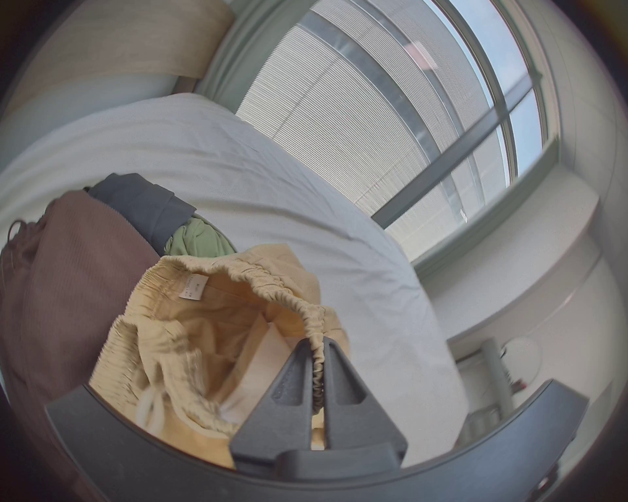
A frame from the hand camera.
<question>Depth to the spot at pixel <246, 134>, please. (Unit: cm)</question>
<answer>Approximately 62.2 cm</answer>
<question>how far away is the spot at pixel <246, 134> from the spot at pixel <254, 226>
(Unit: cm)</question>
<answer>Approximately 57.7 cm</answer>
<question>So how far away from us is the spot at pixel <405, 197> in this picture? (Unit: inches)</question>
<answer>Approximately 49.7 in</answer>
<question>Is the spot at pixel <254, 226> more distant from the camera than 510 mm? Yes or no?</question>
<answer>No</answer>
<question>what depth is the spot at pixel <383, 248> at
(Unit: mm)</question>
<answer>Approximately 956 mm</answer>
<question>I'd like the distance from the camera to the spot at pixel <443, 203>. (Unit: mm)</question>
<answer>Approximately 1279 mm</answer>
